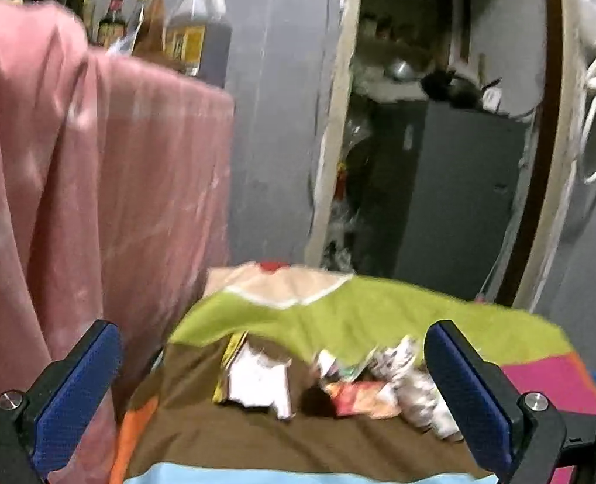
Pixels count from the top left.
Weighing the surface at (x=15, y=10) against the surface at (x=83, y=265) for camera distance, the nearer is the surface at (x=15, y=10).
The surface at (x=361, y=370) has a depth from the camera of 11.6 inches.
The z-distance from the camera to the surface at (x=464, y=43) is 65.6 inches.
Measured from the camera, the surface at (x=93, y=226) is 6.4 inches away.
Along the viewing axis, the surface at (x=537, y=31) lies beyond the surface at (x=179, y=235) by 26.1 inches.
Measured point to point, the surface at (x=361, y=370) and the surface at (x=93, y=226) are 9.4 inches apart.
